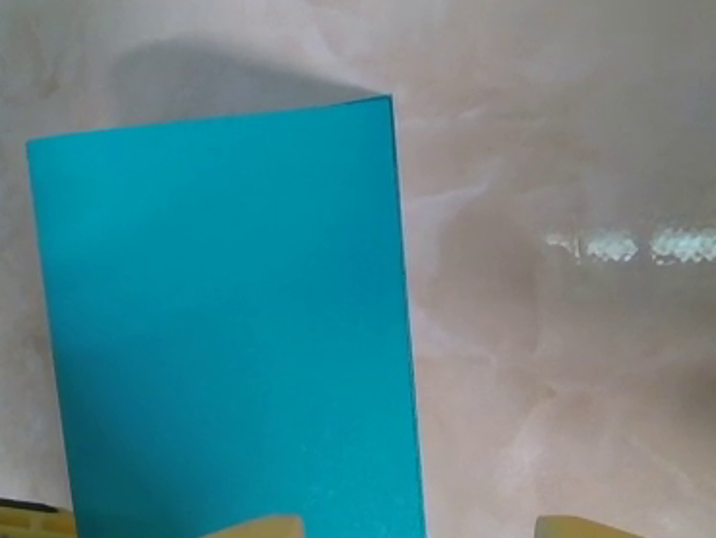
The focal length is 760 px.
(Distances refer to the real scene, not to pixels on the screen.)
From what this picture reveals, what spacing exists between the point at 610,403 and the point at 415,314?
39mm

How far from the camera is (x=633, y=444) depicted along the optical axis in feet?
0.375

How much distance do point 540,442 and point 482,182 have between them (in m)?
0.045

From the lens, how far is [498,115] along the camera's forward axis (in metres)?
0.124

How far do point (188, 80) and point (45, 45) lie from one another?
0.213 feet

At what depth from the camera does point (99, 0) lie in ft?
0.641

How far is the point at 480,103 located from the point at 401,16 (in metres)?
0.023

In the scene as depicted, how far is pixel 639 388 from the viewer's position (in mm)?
113

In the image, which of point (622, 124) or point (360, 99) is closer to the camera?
point (622, 124)

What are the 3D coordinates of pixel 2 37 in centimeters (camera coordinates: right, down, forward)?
(-10.4, -6.8, 23.1)

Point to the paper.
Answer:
(221, 355)

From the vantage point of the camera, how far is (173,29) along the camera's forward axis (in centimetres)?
17.7

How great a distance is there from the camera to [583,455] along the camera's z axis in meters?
0.120

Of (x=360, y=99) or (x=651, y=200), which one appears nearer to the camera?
(x=651, y=200)

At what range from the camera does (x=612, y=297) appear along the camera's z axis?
0.375ft

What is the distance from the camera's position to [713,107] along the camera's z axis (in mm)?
102

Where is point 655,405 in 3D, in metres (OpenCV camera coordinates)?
(0.045, 0.021, 0.112)

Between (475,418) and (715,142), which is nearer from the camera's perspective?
(715,142)
